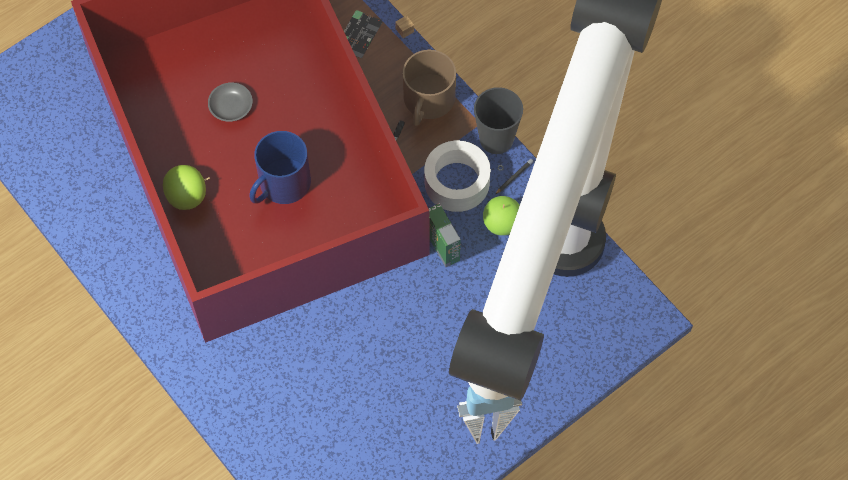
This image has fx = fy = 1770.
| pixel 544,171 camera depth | 2.46 m |
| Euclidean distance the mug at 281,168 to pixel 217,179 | 0.11 m |
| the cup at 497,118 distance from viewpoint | 3.05 m |
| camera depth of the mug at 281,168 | 3.03 m |
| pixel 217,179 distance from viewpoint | 3.02 m |
